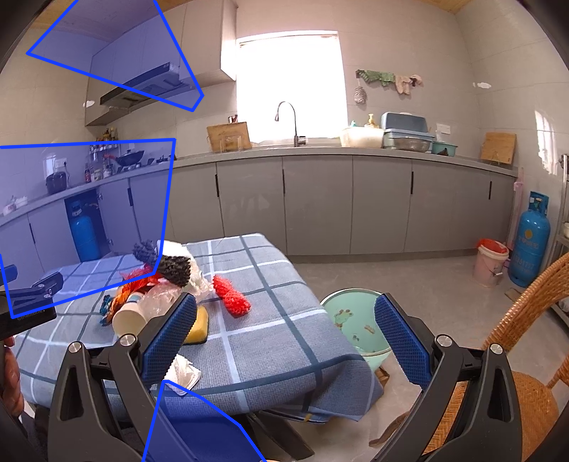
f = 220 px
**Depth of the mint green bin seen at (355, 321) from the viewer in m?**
0.59 m

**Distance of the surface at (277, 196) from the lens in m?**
1.35 m

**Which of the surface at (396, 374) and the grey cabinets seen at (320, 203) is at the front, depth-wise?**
the surface at (396, 374)

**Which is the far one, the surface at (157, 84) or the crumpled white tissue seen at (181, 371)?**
the surface at (157, 84)

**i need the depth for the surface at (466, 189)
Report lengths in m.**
1.17 m

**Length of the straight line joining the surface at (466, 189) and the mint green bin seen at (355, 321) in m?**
1.39 m

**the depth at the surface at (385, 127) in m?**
1.42 m

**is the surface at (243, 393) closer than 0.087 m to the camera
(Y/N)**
N

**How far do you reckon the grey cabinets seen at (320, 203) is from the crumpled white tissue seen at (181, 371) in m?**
1.23 m

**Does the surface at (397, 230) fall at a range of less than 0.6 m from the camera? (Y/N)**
N

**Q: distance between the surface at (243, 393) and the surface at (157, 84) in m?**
2.19 m

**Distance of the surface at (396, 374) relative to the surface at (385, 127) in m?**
1.60 m

